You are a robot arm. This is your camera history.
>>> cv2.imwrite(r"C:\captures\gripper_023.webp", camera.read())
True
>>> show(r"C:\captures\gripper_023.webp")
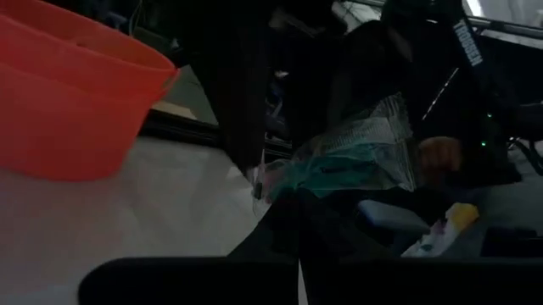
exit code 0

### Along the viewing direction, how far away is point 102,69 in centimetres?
19.9 centimetres

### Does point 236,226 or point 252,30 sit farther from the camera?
Point 236,226

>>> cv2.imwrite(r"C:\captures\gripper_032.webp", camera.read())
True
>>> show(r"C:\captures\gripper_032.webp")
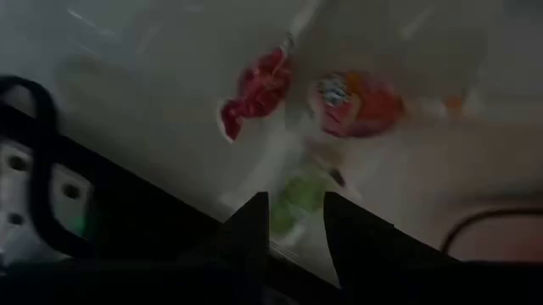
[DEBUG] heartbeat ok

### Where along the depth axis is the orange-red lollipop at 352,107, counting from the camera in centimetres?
12.6 centimetres

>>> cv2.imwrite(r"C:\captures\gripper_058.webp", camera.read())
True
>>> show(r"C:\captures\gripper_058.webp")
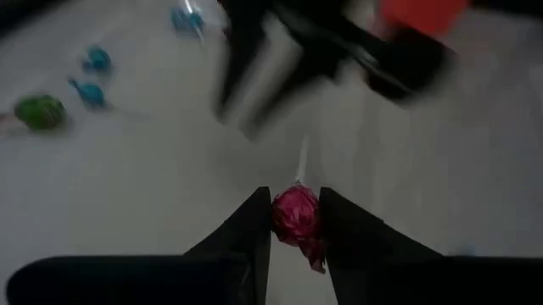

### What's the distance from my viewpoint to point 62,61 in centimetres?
31.7 centimetres

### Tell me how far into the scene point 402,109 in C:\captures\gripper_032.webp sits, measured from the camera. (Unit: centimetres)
12.2 centimetres

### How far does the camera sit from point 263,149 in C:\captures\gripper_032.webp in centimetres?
14.8 centimetres

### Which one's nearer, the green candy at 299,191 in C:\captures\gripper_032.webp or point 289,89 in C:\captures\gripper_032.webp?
Point 289,89 in C:\captures\gripper_032.webp

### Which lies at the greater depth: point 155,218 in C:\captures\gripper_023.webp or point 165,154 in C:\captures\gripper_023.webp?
Point 165,154 in C:\captures\gripper_023.webp

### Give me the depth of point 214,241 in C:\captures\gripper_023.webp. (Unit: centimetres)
25.8 centimetres

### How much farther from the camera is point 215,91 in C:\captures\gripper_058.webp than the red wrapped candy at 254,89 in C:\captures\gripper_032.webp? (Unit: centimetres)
18.3 centimetres

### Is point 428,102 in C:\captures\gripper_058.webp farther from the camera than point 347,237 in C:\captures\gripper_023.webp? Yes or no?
Yes

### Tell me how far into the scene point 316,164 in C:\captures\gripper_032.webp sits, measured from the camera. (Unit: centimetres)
14.7 centimetres

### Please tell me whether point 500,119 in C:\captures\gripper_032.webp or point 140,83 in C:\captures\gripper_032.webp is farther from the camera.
Point 140,83 in C:\captures\gripper_032.webp

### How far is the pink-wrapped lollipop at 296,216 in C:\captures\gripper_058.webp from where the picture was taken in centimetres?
9.2 centimetres

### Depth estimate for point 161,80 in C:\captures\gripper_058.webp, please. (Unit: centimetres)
31.2 centimetres

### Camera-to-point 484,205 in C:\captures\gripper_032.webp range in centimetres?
13.9 centimetres

